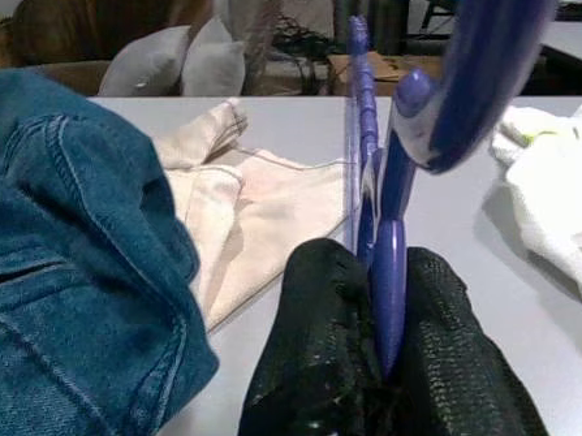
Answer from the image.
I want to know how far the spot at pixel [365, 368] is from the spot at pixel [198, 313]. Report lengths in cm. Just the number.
11.4

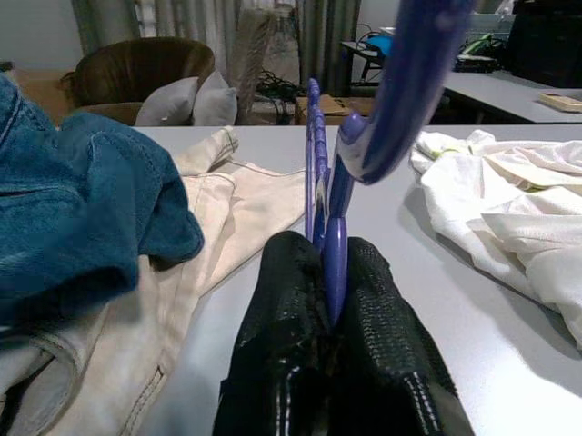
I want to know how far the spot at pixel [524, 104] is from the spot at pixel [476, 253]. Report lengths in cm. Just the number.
73.4

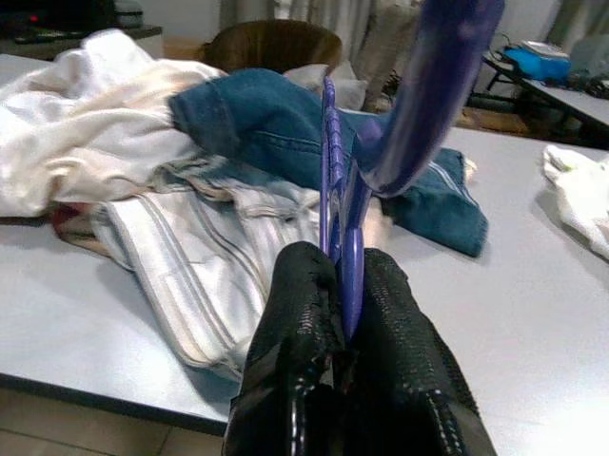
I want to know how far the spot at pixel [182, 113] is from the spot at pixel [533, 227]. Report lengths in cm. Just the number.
43.0

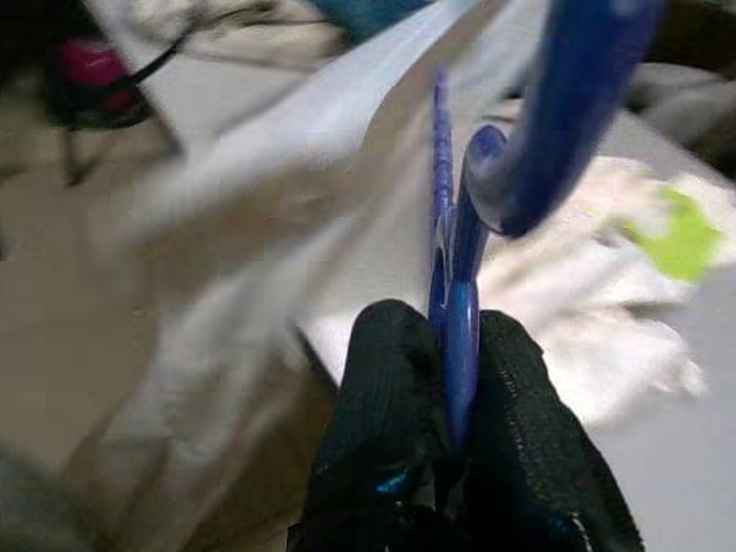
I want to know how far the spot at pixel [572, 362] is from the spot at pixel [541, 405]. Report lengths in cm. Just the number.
33.1

